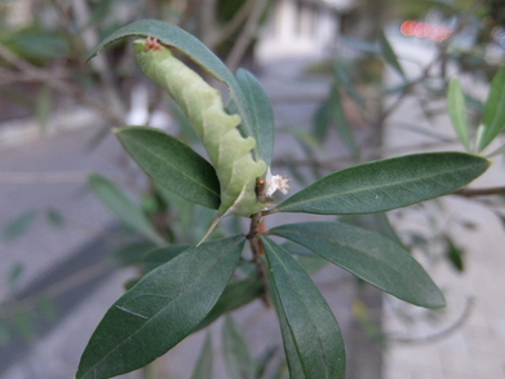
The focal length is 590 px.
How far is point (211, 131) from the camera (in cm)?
13.5
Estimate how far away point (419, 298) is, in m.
0.160
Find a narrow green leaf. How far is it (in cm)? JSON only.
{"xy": [386, 185], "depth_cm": 15.5}
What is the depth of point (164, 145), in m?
0.164
